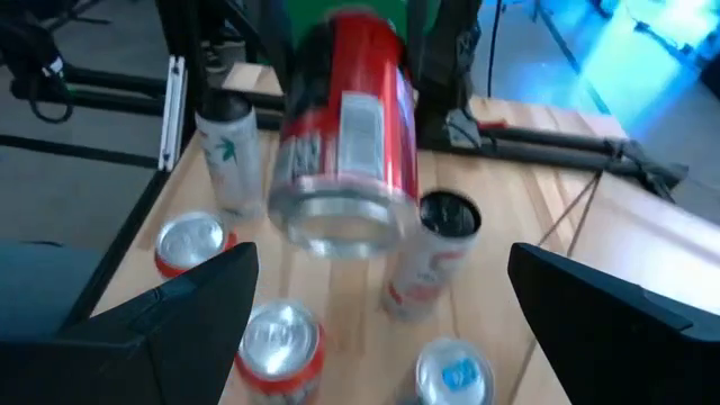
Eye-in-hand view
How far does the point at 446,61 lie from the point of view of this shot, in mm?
The camera is 480 mm from the point at 446,61.
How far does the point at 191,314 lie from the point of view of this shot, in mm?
The camera is 71 mm from the point at 191,314.
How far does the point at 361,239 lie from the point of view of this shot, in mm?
The camera is 151 mm from the point at 361,239.
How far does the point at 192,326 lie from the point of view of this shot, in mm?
The camera is 71 mm from the point at 192,326.
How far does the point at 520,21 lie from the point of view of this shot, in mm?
The camera is 3327 mm from the point at 520,21.
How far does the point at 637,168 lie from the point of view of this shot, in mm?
The camera is 598 mm from the point at 637,168.
